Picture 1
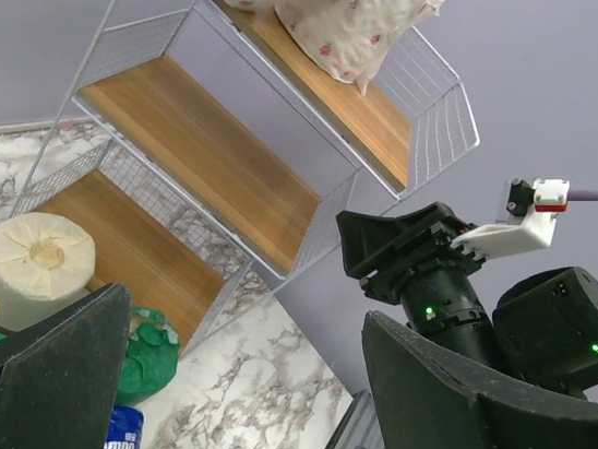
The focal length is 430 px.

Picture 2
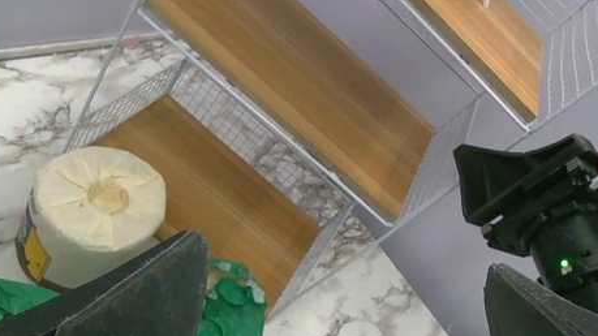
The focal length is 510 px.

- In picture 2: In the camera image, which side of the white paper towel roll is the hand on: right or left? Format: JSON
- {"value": "right"}
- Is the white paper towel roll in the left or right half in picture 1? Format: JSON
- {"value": "left"}
